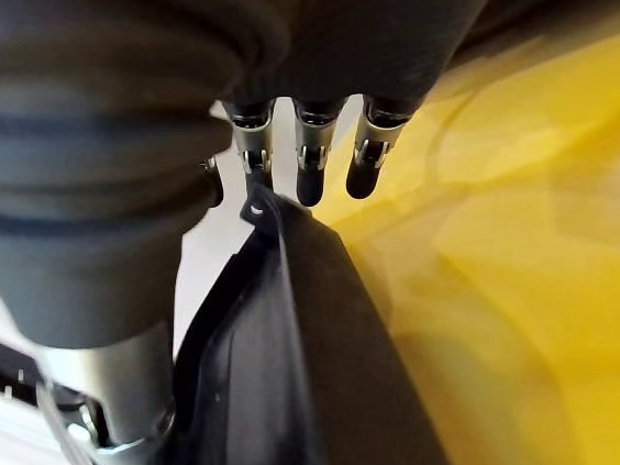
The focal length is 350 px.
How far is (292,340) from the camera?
0.084m

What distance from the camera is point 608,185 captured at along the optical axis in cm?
12.2

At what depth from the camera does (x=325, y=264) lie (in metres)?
0.112

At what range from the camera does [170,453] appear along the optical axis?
8.6 centimetres

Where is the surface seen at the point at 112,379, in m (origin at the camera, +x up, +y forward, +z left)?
(-0.029, 0.064, 0.039)

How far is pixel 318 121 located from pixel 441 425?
11.9cm

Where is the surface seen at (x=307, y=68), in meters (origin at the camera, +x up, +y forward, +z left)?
(0.035, 0.078, 0.001)

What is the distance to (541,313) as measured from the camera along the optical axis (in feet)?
0.380

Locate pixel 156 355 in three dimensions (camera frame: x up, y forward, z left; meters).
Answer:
(-0.026, 0.069, 0.032)

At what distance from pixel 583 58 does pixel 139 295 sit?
0.634 feet

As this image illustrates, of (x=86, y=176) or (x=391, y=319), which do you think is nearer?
(x=86, y=176)

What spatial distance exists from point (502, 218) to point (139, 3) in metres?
0.146

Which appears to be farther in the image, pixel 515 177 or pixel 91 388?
pixel 515 177

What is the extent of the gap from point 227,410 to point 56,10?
0.305 ft

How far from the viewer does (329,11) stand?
64 mm

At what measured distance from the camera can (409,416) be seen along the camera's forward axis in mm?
76

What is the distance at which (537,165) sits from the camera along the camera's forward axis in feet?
0.487

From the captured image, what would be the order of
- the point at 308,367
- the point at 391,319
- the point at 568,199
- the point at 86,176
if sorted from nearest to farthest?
the point at 86,176 < the point at 308,367 < the point at 568,199 < the point at 391,319

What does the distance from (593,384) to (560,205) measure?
0.208 feet

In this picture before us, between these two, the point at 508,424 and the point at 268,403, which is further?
the point at 508,424

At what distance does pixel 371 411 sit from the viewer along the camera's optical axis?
0.239 feet

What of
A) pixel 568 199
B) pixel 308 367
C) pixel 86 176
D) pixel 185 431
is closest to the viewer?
pixel 86 176

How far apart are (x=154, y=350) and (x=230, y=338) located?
49 millimetres
